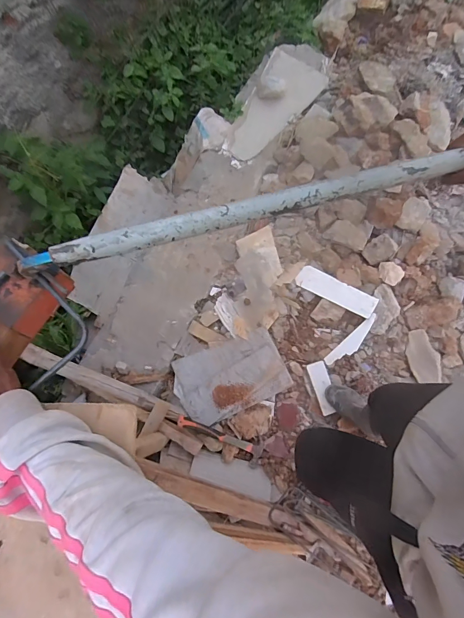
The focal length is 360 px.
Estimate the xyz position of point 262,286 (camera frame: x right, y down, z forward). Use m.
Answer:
(0.123, -0.090, 1.460)

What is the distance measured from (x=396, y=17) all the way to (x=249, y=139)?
115.0cm

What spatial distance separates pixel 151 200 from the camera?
1927 mm

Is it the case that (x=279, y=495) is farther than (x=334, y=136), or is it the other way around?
(x=334, y=136)

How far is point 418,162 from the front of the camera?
491 millimetres

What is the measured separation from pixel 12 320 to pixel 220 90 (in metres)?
1.96

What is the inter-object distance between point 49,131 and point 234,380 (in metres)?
1.31

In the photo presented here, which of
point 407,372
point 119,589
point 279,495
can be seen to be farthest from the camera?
point 407,372

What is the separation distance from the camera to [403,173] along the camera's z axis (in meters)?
0.49

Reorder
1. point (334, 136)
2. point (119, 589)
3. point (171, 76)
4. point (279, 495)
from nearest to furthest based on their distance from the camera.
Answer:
point (119, 589), point (279, 495), point (334, 136), point (171, 76)

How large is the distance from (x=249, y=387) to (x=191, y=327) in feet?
1.10

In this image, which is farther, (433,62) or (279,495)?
(433,62)

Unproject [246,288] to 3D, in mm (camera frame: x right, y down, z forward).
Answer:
(60, -83, 1459)

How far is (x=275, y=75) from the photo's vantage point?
165.8cm

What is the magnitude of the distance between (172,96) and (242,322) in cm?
110.8

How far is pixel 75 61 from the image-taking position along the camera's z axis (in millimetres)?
1531

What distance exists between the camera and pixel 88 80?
5.218 feet

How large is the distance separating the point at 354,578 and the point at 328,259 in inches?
44.96

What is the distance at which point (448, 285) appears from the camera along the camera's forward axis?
1.47m

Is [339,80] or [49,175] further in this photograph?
[339,80]

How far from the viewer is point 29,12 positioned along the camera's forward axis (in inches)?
52.70

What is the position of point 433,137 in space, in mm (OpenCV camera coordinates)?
(884, -752, 1600)

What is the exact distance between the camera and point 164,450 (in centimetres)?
128.6
